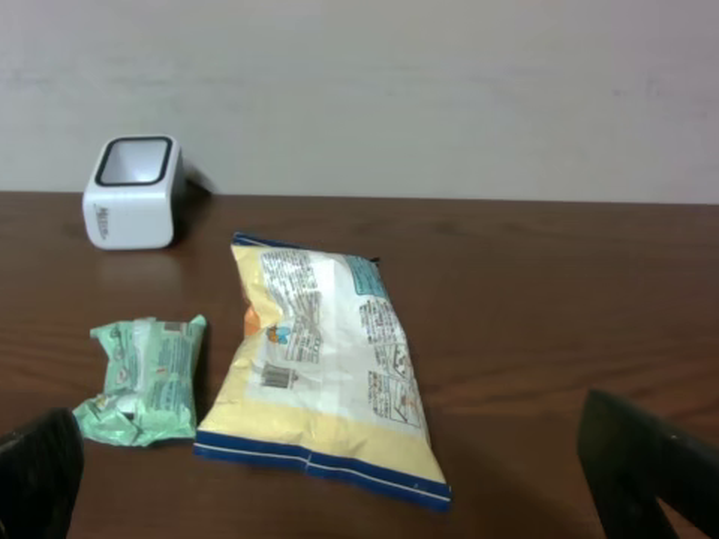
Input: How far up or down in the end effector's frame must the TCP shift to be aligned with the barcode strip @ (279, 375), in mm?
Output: 94 mm down
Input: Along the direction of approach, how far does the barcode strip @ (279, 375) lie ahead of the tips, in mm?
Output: 147 mm
